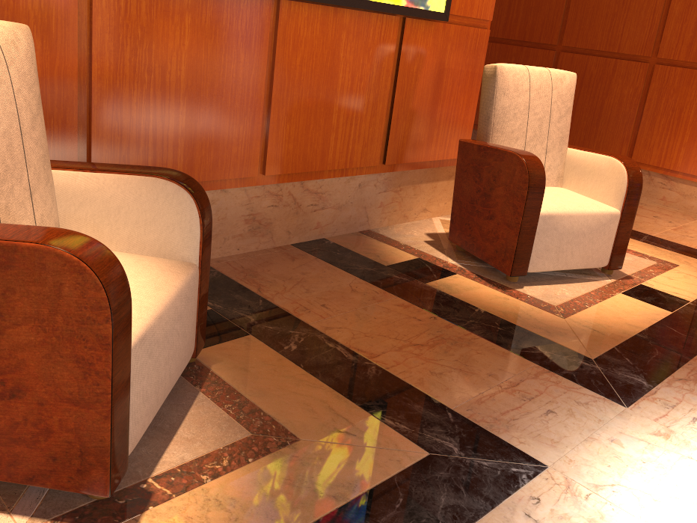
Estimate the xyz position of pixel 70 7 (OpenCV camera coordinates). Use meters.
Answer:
(-0.91, -0.83, 2.13)

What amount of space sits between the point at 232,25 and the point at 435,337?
144 centimetres

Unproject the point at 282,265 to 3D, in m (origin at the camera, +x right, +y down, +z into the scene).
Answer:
(-0.30, 0.02, 2.97)

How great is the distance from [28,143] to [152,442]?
82 centimetres

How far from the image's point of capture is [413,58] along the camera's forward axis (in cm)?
337

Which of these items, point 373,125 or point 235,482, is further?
point 373,125

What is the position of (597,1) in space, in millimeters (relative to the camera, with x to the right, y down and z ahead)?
(1992, -2077, 5202)

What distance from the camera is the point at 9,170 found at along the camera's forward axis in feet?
5.24

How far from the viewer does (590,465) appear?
1.84m

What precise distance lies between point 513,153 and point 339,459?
1777 millimetres

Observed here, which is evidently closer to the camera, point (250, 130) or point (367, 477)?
point (367, 477)

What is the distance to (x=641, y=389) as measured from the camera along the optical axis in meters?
2.29

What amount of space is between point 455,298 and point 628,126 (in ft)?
10.5

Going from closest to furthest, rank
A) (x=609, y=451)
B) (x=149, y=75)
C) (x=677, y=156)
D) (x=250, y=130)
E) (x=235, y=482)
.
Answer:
(x=235, y=482), (x=609, y=451), (x=149, y=75), (x=250, y=130), (x=677, y=156)

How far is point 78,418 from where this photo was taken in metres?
1.38

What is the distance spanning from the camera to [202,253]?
6.30 feet

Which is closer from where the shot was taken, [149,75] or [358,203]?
[149,75]

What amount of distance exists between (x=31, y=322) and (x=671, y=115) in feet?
16.2

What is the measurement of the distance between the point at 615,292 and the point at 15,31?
106 inches

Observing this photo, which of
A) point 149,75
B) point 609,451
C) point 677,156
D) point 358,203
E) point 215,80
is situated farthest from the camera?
point 677,156

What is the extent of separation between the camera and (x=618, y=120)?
17.2 ft

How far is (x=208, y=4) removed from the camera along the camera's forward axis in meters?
2.46

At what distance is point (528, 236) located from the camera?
3012mm
